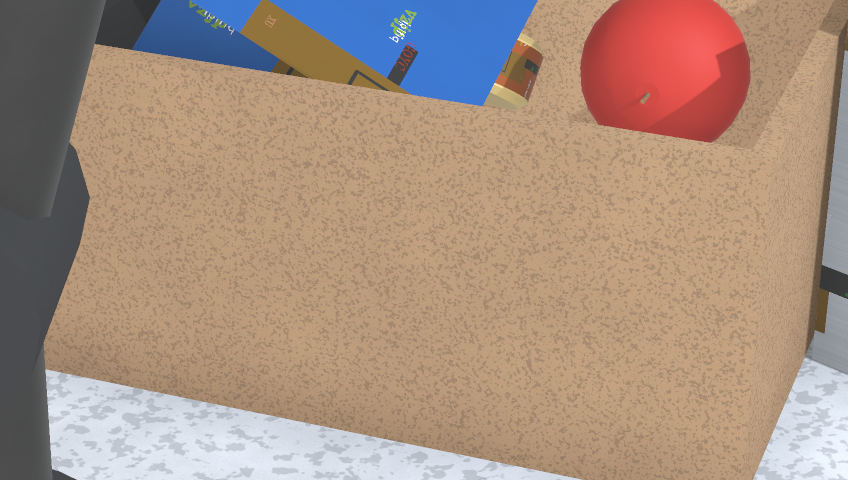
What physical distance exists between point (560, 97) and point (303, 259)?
0.294m

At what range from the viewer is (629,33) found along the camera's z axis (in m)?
1.149

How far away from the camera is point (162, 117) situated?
1.058 m

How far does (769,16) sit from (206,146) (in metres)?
0.349

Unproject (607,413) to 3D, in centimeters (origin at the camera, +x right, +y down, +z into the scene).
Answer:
(8.1, 7.6, 104.7)

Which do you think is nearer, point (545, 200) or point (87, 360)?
point (545, 200)

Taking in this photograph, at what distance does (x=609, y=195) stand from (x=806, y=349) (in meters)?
0.215

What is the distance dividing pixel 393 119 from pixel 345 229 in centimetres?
6.1

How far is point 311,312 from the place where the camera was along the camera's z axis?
1077 millimetres

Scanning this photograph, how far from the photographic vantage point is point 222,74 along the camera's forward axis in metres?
1.038

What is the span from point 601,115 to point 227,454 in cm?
25.4

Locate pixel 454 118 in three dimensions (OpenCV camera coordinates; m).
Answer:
(0.013, -0.052, 1.008)

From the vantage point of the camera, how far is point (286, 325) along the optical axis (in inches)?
42.72

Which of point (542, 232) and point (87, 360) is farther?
point (87, 360)

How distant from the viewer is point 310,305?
1.076 meters

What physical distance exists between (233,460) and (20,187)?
0.258 metres

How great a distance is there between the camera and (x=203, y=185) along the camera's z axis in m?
1.067

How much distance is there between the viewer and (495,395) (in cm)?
106.3

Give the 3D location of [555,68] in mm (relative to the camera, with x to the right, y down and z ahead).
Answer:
(72, -94, 1308)

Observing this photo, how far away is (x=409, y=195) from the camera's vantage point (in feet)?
3.388
